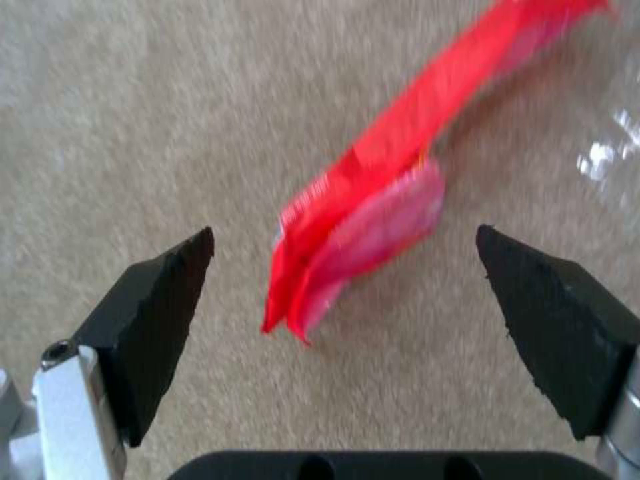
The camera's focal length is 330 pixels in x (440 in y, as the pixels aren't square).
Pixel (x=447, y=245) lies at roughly 21cm from the camera.
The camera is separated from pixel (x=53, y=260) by 34cm.
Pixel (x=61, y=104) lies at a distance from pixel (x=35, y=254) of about 12cm.
